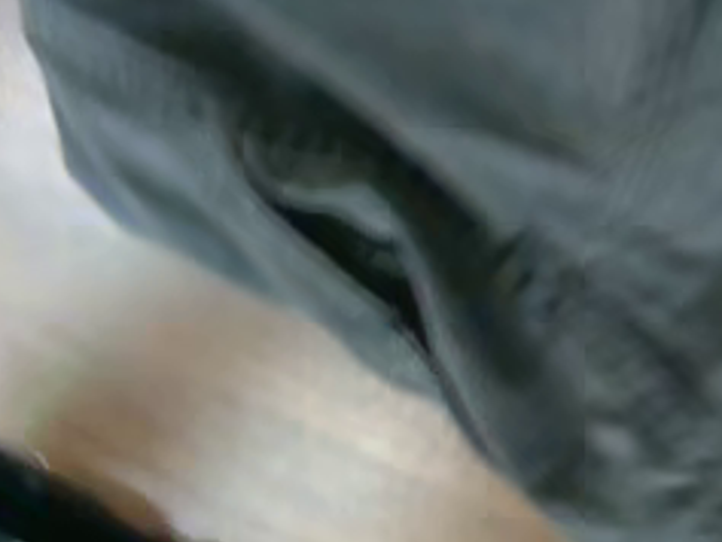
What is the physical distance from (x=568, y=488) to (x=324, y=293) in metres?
0.072

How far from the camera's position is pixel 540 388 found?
211mm

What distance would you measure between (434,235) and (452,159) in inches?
0.67

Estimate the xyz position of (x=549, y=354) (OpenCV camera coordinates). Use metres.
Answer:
(0.041, 0.018, 0.210)

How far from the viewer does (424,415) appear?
310 mm

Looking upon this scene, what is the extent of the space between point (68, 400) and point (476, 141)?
30.1cm

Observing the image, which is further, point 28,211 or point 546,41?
point 28,211

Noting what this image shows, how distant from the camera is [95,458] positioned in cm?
47.4

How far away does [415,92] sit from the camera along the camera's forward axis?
0.203 meters

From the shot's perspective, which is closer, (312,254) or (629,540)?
(629,540)

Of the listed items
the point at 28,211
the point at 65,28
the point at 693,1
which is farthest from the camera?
the point at 28,211

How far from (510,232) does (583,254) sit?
1.7 centimetres

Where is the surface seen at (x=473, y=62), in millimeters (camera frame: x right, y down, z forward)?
(22, -41, 194)

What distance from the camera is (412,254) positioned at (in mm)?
214

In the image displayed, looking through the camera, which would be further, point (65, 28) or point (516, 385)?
point (65, 28)

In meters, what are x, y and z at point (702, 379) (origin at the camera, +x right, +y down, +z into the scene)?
(0.068, 0.022, 0.188)

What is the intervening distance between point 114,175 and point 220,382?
130 mm

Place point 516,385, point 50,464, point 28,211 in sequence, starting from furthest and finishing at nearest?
point 50,464 > point 28,211 > point 516,385

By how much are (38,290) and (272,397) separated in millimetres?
108

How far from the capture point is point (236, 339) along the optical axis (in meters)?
0.346

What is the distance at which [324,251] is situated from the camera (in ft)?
0.757

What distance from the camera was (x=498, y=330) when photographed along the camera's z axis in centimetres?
21.2

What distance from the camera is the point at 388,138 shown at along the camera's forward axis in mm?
211
